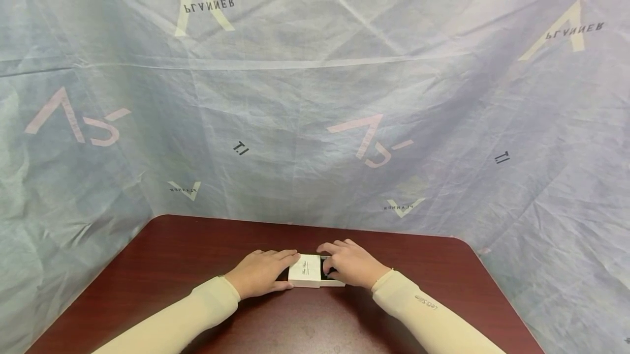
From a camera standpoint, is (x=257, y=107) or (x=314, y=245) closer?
(x=257, y=107)

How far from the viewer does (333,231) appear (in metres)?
0.757

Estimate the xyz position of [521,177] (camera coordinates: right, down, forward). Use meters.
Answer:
(0.514, 0.001, 0.578)

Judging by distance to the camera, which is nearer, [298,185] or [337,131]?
[337,131]

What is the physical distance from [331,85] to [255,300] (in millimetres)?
546

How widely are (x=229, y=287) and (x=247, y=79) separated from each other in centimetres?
43.2

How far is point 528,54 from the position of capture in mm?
427

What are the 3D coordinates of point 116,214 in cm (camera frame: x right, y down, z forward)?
(-48.4, 10.3, 57.2)

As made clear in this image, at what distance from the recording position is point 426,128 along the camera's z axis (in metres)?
0.498

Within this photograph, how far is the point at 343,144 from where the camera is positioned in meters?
0.510

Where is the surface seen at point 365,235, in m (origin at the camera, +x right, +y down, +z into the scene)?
(0.168, 0.213, 0.765)

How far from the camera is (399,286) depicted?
433 mm

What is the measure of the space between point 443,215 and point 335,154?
0.428 meters

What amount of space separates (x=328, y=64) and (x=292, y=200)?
0.383 m

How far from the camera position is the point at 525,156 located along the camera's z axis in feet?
1.806

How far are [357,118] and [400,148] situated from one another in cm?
12.5

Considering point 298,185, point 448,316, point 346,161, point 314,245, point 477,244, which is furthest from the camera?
point 477,244

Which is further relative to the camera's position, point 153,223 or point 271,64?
point 153,223

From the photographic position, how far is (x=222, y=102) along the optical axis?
45.4cm

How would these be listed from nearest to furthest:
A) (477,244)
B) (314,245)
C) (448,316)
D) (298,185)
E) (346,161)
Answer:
1. (448,316)
2. (346,161)
3. (298,185)
4. (314,245)
5. (477,244)

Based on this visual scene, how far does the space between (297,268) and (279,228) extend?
193 millimetres

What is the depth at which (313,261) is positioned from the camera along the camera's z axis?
59.6 cm

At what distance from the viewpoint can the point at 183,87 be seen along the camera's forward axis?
0.442 meters
